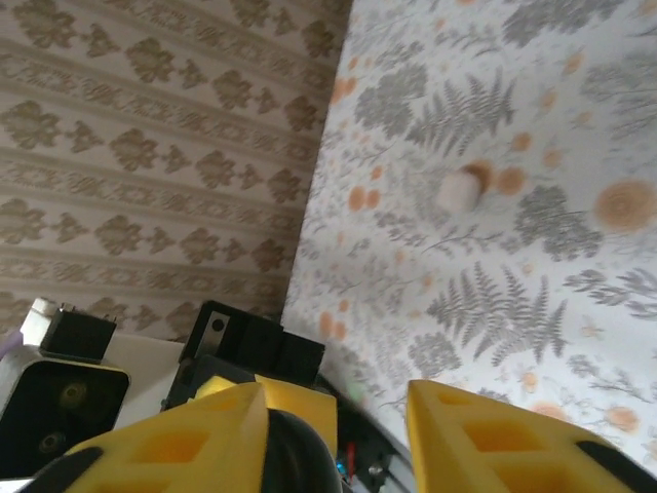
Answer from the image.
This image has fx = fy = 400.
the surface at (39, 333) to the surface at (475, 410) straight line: 0.17 metres
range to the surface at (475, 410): 0.07 metres
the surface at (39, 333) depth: 0.16 metres
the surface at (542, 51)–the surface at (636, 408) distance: 0.33 metres
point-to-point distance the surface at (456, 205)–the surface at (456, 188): 0.02 metres
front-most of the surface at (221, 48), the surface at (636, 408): the surface at (636, 408)
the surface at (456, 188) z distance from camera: 0.43 metres
